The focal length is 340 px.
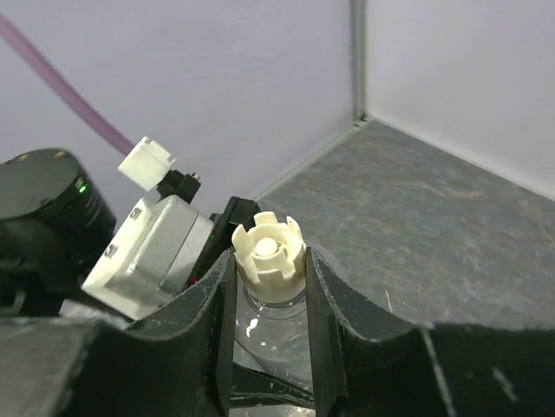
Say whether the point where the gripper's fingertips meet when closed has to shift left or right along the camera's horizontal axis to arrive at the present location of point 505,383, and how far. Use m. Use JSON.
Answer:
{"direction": "right", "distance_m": 0.023}

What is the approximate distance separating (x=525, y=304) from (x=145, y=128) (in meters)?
0.709

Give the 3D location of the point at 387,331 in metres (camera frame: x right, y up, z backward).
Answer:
(0.011, -0.012, -0.033)

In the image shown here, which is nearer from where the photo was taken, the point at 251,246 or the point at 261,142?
the point at 251,246

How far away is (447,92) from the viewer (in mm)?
729

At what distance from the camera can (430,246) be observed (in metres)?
0.640

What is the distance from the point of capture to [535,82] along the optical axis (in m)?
0.586

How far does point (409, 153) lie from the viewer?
0.810 m

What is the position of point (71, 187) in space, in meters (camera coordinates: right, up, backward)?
(-0.109, 0.012, -0.180)

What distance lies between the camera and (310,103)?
0.849 m

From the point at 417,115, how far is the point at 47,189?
0.831 m

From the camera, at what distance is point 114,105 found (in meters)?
0.560

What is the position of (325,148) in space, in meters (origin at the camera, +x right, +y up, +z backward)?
(0.129, 0.159, -0.883)

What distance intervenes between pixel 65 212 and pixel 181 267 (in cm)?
8.8

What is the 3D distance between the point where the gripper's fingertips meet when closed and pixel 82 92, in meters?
0.517

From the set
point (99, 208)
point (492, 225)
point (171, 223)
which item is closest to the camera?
point (171, 223)

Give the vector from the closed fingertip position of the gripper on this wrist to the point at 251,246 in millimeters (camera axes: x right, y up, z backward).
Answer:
(-8, 5, 7)

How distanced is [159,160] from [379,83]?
0.833m

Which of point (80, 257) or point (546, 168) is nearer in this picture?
point (80, 257)

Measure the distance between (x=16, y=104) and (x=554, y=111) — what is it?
86.6cm

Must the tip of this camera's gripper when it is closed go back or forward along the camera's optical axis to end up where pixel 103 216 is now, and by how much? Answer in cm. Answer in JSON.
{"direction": "forward", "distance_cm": 5.8}

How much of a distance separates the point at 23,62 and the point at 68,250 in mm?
418

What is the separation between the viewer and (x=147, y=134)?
62.3 centimetres

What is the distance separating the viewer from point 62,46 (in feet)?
1.563

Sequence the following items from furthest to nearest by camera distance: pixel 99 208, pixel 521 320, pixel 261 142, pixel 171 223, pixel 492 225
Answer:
pixel 261 142
pixel 492 225
pixel 521 320
pixel 99 208
pixel 171 223

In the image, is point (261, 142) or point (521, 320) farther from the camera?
point (261, 142)

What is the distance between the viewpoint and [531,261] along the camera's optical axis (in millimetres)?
584
